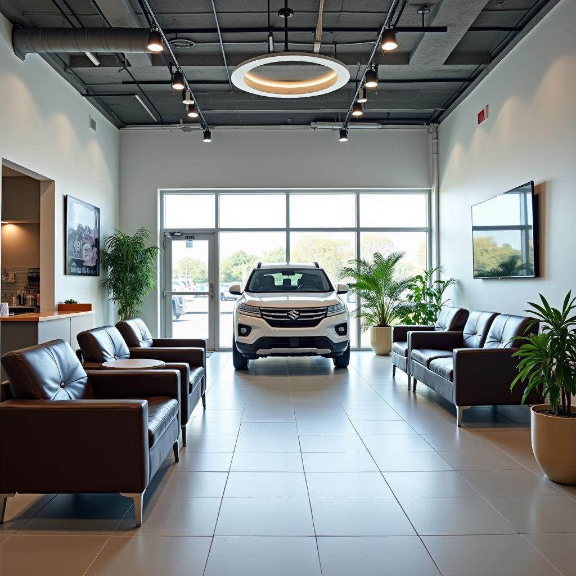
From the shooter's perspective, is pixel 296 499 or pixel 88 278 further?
pixel 88 278

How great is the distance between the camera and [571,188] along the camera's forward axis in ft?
16.6

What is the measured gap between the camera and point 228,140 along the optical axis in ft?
32.6

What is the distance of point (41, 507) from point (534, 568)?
244 cm

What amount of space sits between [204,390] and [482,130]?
5145 mm

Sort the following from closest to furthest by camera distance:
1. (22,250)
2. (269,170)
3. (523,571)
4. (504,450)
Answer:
(523,571) < (504,450) < (22,250) < (269,170)

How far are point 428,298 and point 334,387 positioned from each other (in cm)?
386

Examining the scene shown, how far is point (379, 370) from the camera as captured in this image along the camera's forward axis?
25.0 ft

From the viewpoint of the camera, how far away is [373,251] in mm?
10086

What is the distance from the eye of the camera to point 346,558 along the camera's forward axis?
2.34 metres

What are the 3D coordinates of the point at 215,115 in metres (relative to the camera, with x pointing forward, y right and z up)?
(9.47, -1.26, 2.97)

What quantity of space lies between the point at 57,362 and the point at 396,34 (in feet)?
17.7

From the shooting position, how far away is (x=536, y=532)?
2.58 m

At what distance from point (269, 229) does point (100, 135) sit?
3269 mm

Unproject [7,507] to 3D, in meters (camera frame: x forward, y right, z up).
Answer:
(2.95, -1.51, -1.18)

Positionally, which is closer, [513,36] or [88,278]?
[513,36]

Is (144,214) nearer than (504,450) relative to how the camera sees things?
No

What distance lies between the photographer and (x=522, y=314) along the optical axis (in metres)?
6.02

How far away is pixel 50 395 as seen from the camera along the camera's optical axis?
296 cm

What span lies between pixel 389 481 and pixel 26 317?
3.97 meters

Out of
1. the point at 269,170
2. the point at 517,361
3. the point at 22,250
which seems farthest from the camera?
the point at 269,170

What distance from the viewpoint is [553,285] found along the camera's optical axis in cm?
533

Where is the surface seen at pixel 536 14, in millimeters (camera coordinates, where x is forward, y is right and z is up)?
(5723, 2592, 2850)
